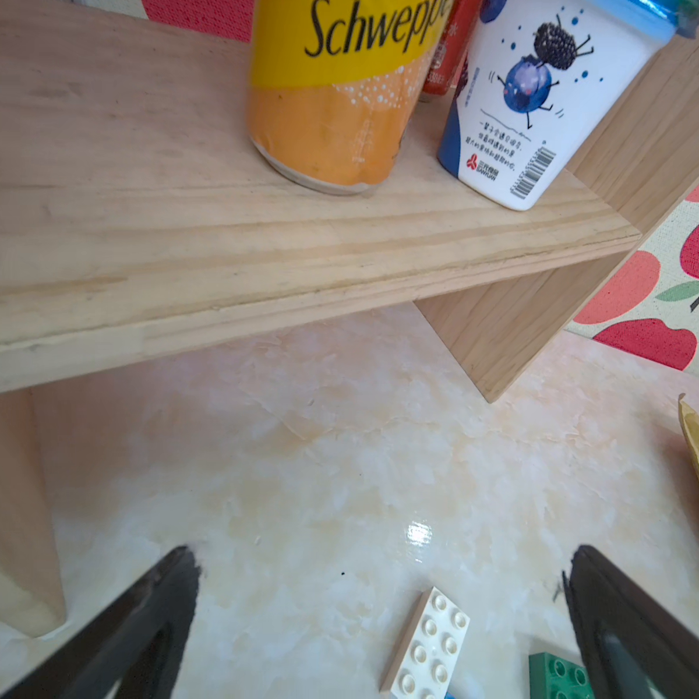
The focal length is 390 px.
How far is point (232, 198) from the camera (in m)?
0.142
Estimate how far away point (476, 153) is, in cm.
20.9
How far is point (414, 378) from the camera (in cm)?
41.8
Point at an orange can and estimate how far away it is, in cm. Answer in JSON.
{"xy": [341, 54], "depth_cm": 12.3}
